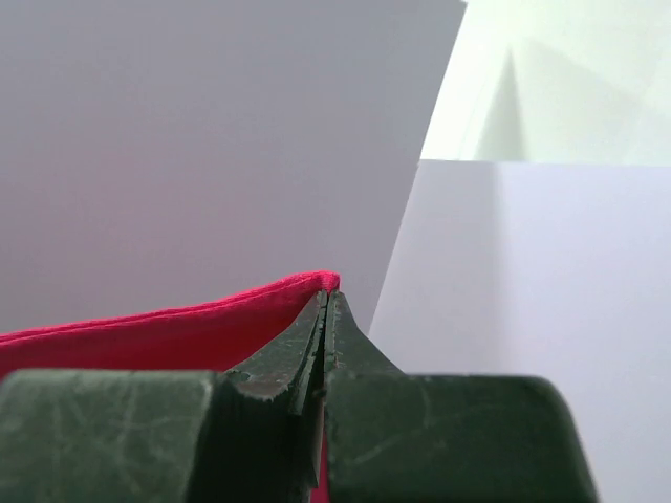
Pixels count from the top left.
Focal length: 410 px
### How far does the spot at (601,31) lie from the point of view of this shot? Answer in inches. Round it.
Roughly 24 in

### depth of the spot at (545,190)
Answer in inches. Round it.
Roughly 23 in

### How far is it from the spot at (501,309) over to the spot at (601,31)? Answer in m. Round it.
Roughly 0.44 m

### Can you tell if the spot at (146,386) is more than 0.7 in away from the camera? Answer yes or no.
Yes

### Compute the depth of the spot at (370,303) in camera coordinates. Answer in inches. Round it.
Roughly 36 in

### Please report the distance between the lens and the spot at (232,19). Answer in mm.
Roughly 710 mm

